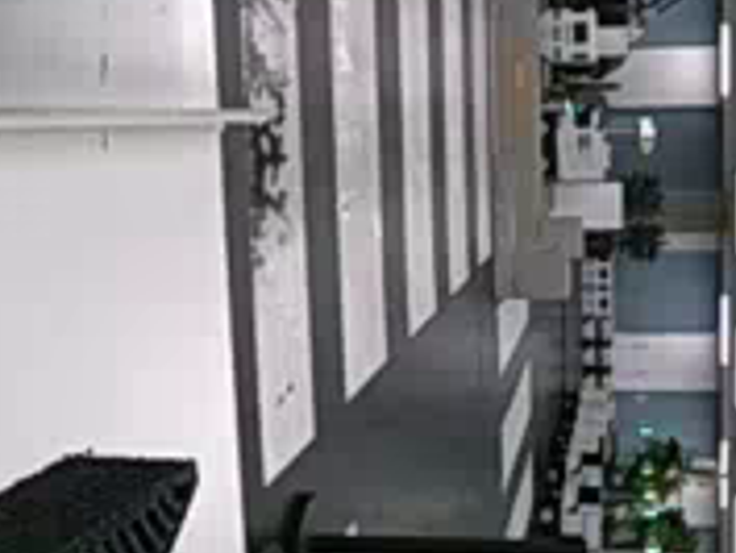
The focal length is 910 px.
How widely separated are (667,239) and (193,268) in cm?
1232.1

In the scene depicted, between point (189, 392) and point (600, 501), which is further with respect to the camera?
point (600, 501)

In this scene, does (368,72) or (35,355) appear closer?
(35,355)

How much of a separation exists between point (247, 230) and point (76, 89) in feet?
6.661

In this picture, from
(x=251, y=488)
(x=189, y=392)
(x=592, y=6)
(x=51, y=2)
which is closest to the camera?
(x=51, y=2)

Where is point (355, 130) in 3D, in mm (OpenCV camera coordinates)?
(-34, -552, 3435)

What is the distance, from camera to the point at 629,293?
12.574 meters

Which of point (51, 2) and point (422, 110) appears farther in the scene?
point (422, 110)

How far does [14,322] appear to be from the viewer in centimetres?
46.7

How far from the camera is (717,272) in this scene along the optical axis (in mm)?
11953

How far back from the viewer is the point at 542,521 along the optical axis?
29.925 ft

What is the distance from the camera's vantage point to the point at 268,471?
8.915ft

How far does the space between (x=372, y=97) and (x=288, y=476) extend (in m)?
1.538

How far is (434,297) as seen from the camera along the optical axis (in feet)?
15.693

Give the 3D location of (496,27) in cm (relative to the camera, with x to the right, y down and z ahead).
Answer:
(97.4, -188.2, 662.5)

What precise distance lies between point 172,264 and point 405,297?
3.556 metres

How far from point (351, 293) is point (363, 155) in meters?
0.539

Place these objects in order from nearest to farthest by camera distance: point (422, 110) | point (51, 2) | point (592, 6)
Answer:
point (51, 2)
point (422, 110)
point (592, 6)

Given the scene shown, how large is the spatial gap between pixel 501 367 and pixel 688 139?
6.267 metres

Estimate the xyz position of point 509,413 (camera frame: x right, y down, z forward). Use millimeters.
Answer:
(1189, 1130, 7482)

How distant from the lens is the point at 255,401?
2620mm

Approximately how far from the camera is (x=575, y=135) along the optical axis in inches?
359.82

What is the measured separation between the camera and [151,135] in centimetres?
57.9
